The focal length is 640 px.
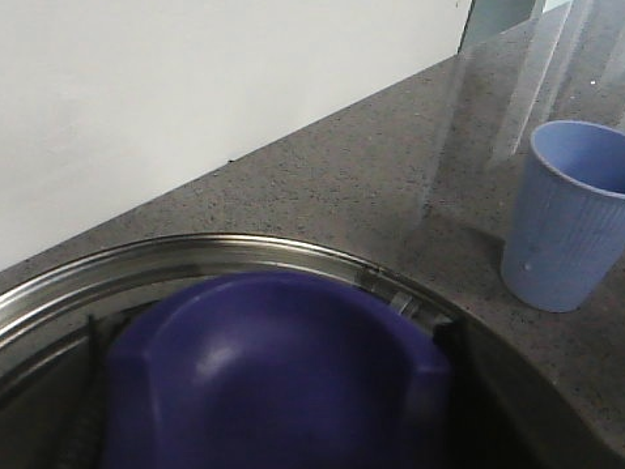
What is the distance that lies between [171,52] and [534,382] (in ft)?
1.156

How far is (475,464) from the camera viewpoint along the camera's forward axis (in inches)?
4.03

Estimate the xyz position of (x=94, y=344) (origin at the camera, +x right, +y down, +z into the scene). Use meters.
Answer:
(-0.036, 0.018, 0.109)

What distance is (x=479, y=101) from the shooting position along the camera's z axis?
2.081 ft

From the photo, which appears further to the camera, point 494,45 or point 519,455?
point 494,45

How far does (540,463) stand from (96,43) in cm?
33.4

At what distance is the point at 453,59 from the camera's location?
0.699m

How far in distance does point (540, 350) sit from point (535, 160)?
115 millimetres

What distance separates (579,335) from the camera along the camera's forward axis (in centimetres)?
41.6

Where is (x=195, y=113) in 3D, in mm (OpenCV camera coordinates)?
(-82, -85, 445)

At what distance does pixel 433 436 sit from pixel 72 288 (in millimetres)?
114

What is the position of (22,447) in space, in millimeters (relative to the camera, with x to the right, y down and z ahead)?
(-37, 27, 83)

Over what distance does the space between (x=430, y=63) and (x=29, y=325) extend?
22.82 inches

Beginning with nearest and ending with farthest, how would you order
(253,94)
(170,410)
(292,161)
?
(170,410), (253,94), (292,161)

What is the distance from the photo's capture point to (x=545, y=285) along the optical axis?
415mm

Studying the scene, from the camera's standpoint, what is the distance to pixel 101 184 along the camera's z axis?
1.359ft

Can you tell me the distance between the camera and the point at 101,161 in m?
0.403

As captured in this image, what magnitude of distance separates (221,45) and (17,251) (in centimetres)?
18.6

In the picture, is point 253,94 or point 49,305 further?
point 253,94

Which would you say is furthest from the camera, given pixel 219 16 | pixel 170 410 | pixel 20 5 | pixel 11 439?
pixel 219 16

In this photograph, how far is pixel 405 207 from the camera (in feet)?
1.628

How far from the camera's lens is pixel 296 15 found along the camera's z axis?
471 mm

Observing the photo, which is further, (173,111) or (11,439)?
(173,111)
